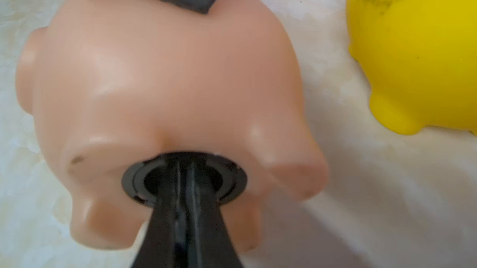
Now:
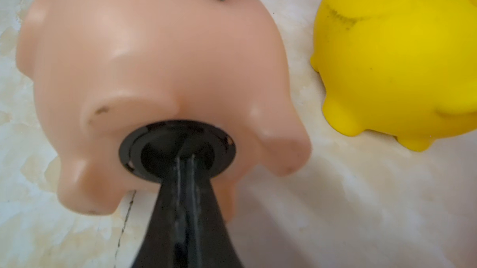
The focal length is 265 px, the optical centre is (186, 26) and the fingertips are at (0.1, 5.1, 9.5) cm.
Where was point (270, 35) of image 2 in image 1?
[272, 40]
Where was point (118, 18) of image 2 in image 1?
[92, 55]
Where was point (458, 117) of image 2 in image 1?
out of view
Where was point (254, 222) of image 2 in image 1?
[305, 243]
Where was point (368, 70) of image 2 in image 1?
[415, 59]
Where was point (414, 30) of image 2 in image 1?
[468, 4]
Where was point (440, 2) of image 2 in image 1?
out of view
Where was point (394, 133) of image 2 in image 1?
[464, 128]
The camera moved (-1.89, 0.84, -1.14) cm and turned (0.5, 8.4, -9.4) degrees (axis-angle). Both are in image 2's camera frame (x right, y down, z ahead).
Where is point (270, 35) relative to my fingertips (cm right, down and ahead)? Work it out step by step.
Match in image 1: (272, 40)
Lens distortion: small
With the camera's turn undone = (272, 40) rotated by (-0.5, -8.4, 9.4) degrees = (227, 52)
Disparity in x = 227 - 270 = -43 px
Pixels from centre = 227 - 186 = 41 px
Depth = (focal length * move right - pixels from centre * move ahead) / disparity = (265 * (-1.89) - 41 * (-1.14)) / (-43) = (-500.85 - (-46.74)) / (-43) = -454.11 / (-43) = 10.6 cm
Right of the camera = (x - centre x) * depth / focal length = (270 - 186) * 10.6 / 265 = 3.4 cm
Down from the camera = (y - centre y) * depth / focal length = (35 - 26) * 10.6 / 265 = 0.4 cm
Offset = (right, down, depth) - fingertips = (3.4, 0.4, 10.6) - (0.1, 5.1, 9.5) = (3.3, -4.7, 1.1) cm
Would closing now pinch that exact spot? no
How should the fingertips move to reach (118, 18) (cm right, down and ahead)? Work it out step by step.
Match in image 1: (92, 55)
Lens distortion: small
With the camera's turn undone = (92, 55) rotated by (-0.5, -8.4, 9.4) degrees = (42, 39)
Disparity in x = 42 - 118 = -76 px
Pixels from centre = 42 - 186 = -144 px
Depth = (focal length * move right - pixels from centre * move ahead) / disparity = (265 * (-1.89) - (-144) * (-1.14)) / (-76) = (-500.85 - 164.16) / (-76) = -665.01 / (-76) = 8.8 cm
Right of the camera = (x - centre x) * depth / focal length = (118 - 186) * 8.8 / 265 = -2.3 cm
Down from the camera = (y - centre y) * depth / focal length = (18 - 26) * 8.8 / 265 = -0.3 cm
Offset = (right, down, depth) - fingertips = (-2.3, -0.3, 8.8) - (0.1, 5.1, 9.5) = (-2.4, -5.4, -0.7) cm
Would closing now pinch that exact spot? no
